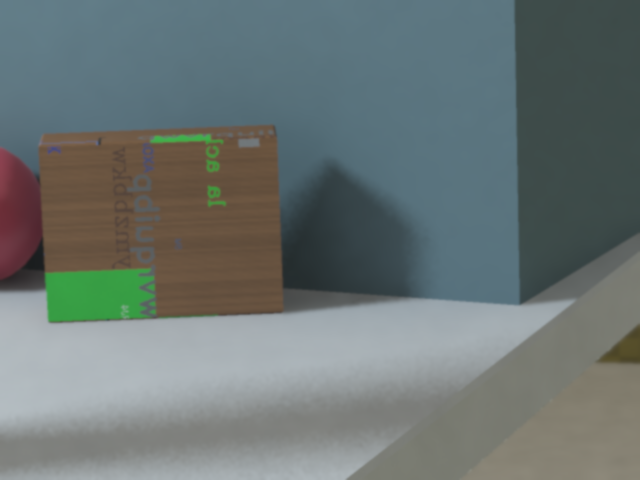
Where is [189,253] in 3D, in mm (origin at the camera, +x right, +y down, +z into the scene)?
(-48, 5, 970)

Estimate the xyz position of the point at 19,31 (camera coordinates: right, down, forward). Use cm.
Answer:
(-12.0, -8.3, 104.7)

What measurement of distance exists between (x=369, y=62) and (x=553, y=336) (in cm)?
12.6

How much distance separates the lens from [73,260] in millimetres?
969

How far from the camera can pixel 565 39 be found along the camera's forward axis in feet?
3.30

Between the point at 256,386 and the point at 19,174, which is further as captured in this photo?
the point at 19,174

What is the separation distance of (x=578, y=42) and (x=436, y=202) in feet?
0.30

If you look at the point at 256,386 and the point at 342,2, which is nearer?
the point at 256,386

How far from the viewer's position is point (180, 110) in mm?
1023

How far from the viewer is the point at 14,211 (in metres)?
1.02

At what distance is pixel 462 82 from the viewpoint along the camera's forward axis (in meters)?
0.97

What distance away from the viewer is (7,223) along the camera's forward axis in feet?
3.33

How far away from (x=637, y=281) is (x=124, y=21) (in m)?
0.23

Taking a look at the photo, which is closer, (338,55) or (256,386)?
(256,386)

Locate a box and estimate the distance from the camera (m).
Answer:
(161, 223), 0.967 m

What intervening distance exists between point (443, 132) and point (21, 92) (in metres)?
0.18

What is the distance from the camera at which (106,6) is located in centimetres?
102.8

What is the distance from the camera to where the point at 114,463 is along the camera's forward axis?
791 mm
